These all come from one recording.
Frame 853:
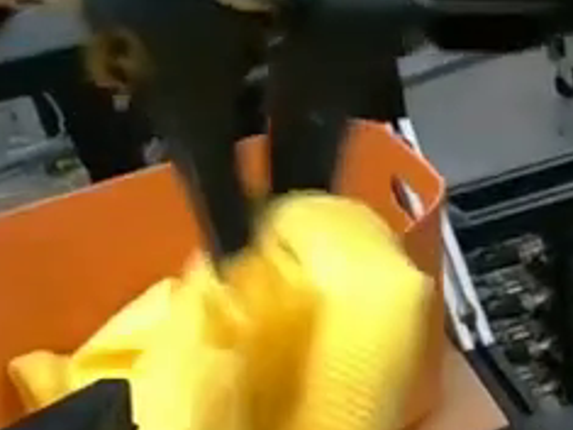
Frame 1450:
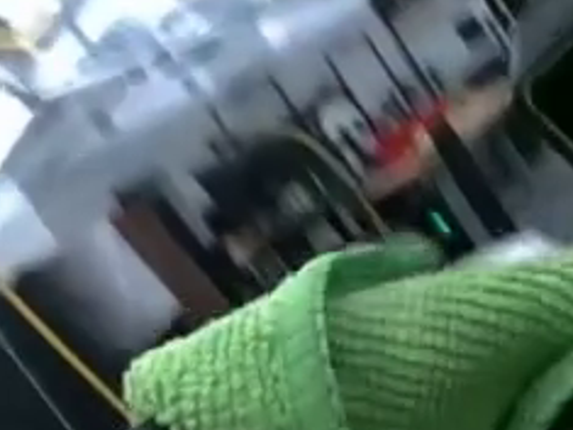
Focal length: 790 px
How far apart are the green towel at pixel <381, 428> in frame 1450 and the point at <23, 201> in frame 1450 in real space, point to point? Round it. 381 centimetres
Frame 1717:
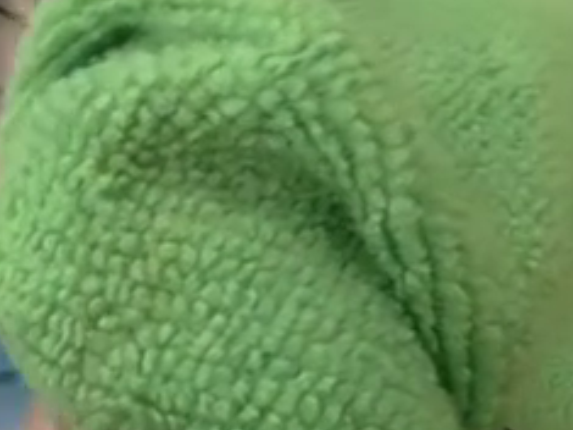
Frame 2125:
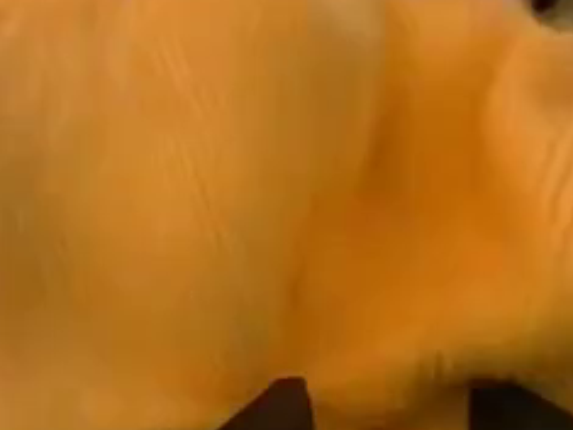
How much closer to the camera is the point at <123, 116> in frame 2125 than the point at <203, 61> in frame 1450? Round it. 399 centimetres
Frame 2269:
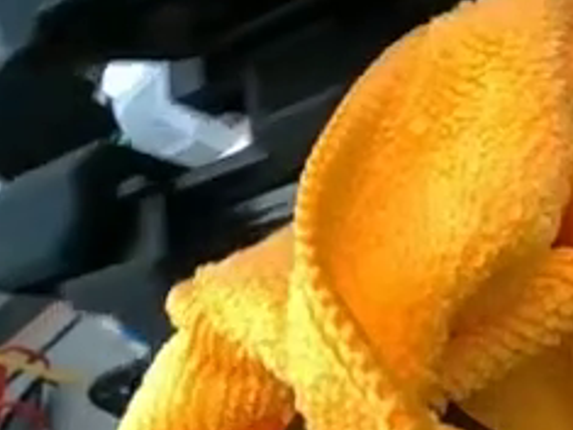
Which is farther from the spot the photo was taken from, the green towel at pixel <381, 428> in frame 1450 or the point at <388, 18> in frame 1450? the point at <388, 18> in frame 1450
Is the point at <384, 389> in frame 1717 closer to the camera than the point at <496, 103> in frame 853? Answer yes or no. yes
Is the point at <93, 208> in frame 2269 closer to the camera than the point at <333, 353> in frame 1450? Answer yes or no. no
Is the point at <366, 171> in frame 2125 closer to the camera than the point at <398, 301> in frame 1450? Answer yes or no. no
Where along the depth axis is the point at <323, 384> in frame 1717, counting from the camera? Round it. 7 centimetres
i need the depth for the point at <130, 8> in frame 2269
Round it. 11 centimetres
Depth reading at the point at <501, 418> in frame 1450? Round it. 9 centimetres
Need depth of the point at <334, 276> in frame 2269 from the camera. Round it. 8 centimetres
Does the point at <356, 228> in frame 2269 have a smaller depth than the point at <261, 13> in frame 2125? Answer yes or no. yes
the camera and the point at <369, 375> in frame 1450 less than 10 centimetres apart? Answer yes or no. yes
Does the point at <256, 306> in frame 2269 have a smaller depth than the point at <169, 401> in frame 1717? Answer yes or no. no
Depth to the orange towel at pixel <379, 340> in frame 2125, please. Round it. 11 centimetres
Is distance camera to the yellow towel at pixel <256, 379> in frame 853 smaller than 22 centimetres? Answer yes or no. yes
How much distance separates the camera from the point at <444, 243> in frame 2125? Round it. 11 centimetres
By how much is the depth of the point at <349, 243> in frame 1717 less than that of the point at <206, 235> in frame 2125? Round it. 3 centimetres
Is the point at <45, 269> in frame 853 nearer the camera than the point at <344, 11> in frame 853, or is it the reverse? the point at <344, 11> in frame 853
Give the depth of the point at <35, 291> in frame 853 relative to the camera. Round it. 49 centimetres
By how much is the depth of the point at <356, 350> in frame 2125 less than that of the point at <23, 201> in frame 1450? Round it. 358 centimetres
